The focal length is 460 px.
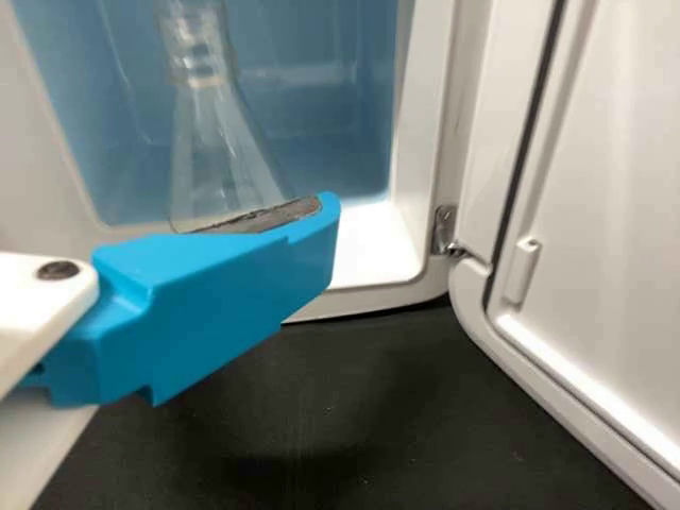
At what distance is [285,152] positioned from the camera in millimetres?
408

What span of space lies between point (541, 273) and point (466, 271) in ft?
0.14

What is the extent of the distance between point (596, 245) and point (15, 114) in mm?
283

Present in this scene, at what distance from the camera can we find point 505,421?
0.24 m

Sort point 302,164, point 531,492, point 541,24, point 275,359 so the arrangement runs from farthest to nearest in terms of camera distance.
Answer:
point 302,164
point 275,359
point 531,492
point 541,24

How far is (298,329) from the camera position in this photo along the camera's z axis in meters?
0.29

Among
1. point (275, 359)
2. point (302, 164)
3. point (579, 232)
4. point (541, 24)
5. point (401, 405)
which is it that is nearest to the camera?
point (541, 24)

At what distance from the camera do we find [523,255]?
0.21 m

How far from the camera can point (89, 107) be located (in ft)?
1.05

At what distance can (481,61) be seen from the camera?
0.642ft

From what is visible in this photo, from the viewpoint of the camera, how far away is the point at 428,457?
0.22m

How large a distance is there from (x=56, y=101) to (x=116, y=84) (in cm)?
9.3

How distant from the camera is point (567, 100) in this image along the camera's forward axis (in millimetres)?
170

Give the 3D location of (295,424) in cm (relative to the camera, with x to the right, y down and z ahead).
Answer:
(-2.1, 8.7, 24.0)

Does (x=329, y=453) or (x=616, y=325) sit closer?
(x=616, y=325)

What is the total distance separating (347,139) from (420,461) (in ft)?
0.93

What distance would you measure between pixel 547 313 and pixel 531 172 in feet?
0.22

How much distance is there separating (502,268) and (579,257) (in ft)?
0.13

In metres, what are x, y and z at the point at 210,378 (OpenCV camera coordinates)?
(-0.071, 0.070, 0.264)

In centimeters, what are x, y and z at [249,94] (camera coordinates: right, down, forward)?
(-7.6, -14.2, 40.9)

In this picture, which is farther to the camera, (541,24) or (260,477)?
(260,477)

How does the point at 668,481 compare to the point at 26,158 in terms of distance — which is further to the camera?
the point at 26,158

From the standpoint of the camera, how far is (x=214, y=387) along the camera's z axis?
0.851 feet
